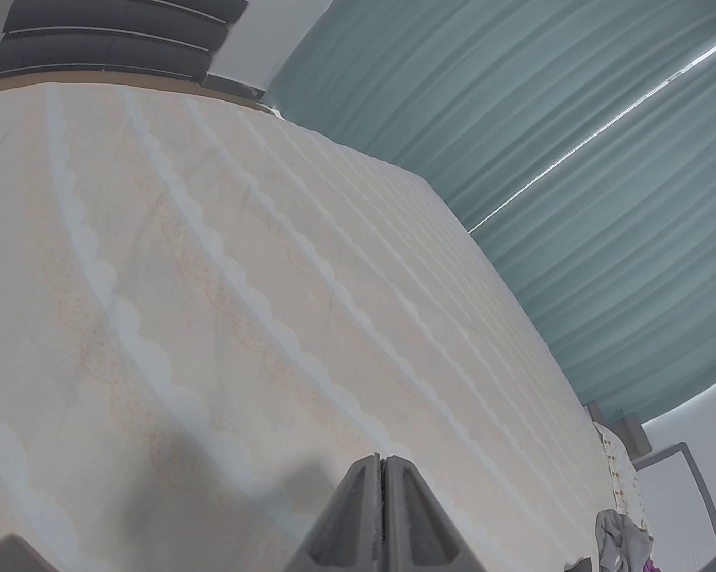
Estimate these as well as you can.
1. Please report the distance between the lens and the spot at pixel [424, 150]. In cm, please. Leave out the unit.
142.0
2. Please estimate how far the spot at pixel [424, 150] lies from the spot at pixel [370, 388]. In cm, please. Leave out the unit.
153.5
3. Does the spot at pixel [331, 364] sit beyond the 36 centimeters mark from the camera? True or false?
false
